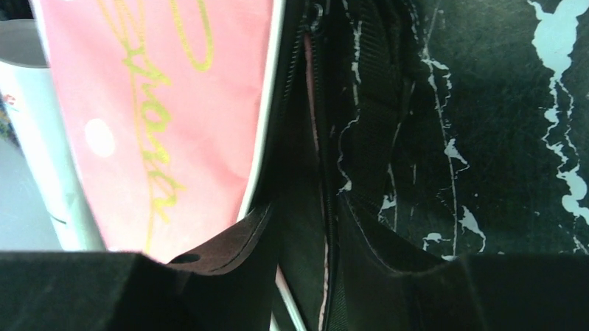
the white cylinder at pixel (26, 87) side relative to gripper (left/right): Left.
depth of the white cylinder at pixel (26, 87): 22 cm.
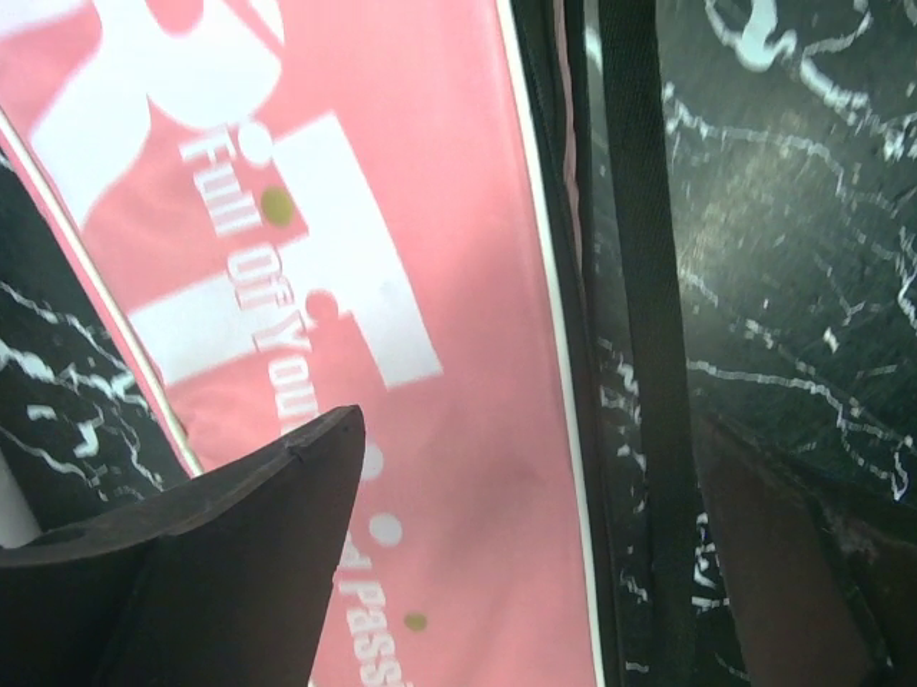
the black strap at pixel (675, 468) side relative to gripper (left/right): Right.
depth of the black strap at pixel (675, 468): 25 cm.
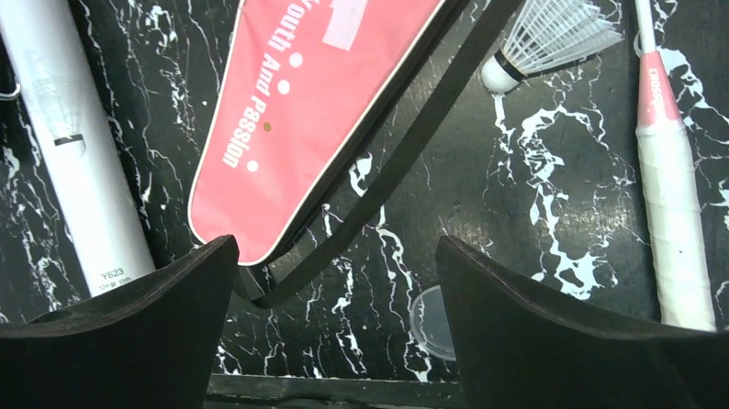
the white shuttlecock at pixel (562, 28) side relative to gripper (left/right): Right.
depth of the bag at pixel (341, 28): 31 cm.
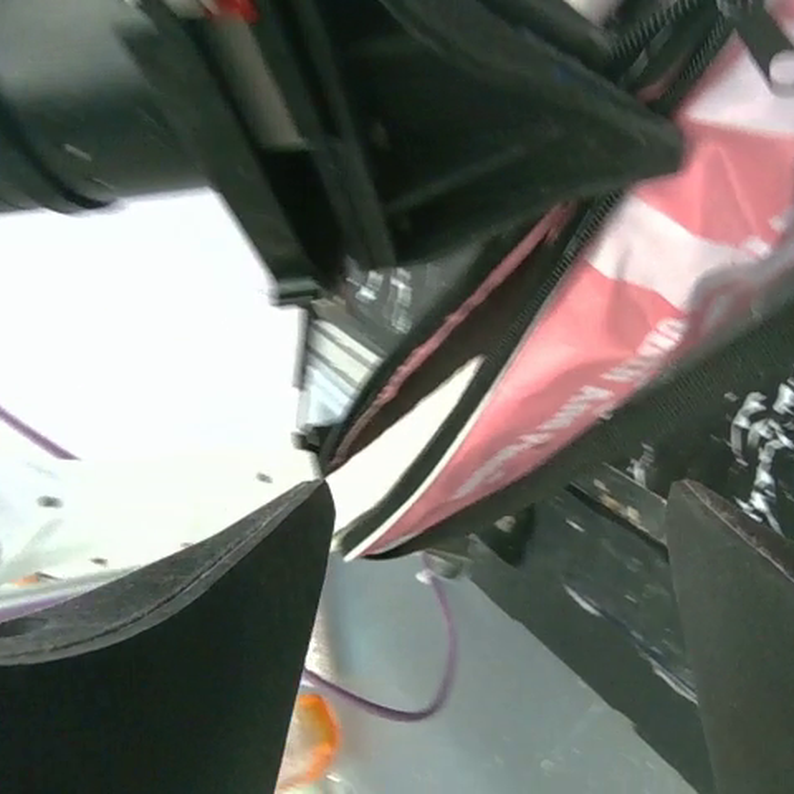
the bag at pixel (637, 306) side relative to gripper (left/right): Right.
depth of the bag at pixel (637, 306): 21 cm.
